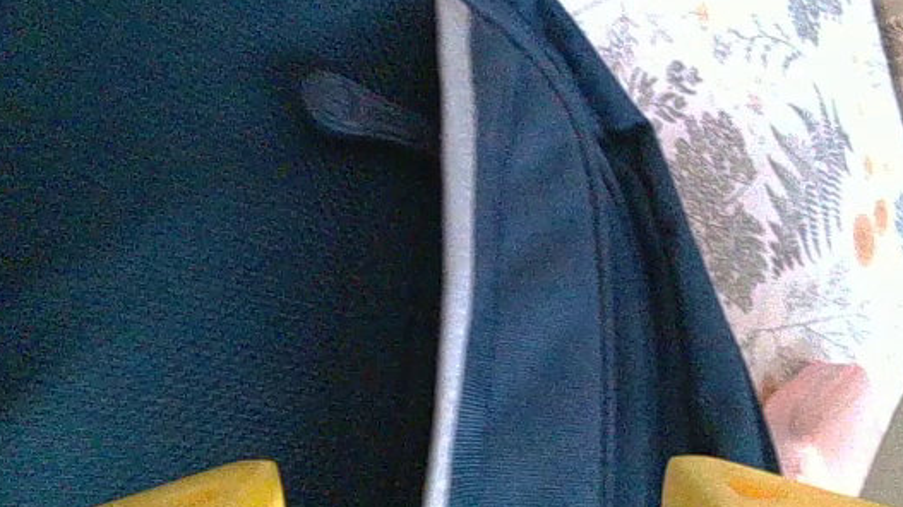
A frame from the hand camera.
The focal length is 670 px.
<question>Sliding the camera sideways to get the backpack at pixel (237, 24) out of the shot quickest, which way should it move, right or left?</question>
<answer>right</answer>
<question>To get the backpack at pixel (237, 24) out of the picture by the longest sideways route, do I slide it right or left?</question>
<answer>right</answer>
